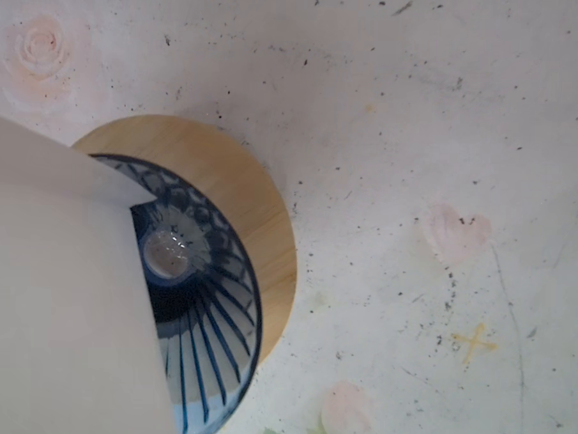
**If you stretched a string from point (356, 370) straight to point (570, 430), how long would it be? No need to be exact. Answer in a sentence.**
distance from point (356, 370) to point (570, 430) is roughly 129mm

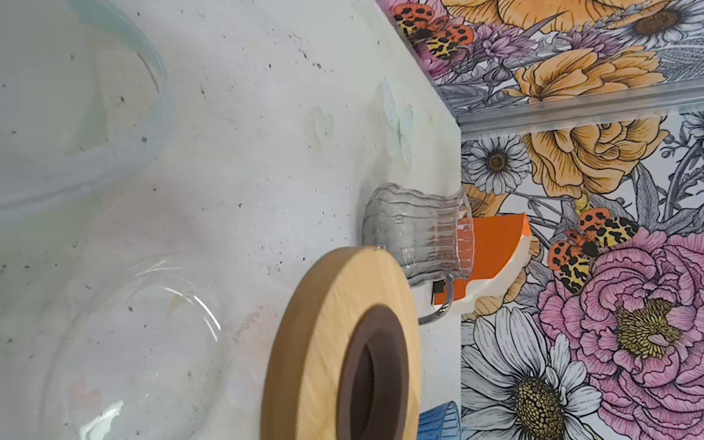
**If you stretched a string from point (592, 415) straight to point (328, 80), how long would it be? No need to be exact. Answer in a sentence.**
distance from point (592, 415) to point (328, 80) is roughly 718mm

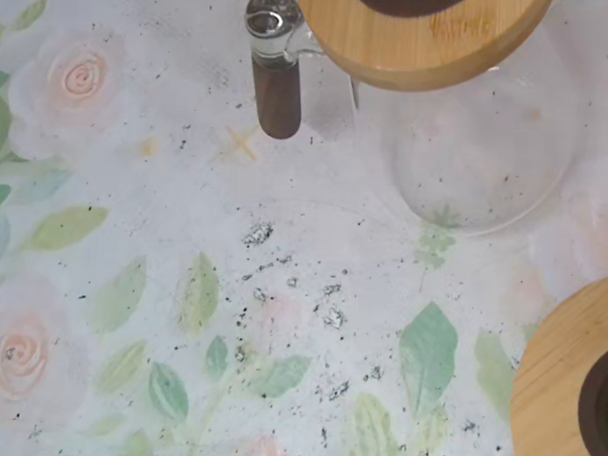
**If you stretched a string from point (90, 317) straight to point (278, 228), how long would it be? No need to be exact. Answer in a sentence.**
distance from point (90, 317) to point (278, 228) is roughly 123mm

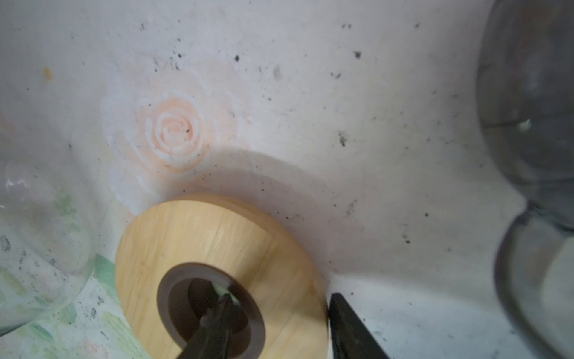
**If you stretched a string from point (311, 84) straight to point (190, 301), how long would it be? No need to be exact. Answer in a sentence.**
distance from point (311, 84) to point (190, 301) is roughly 120mm

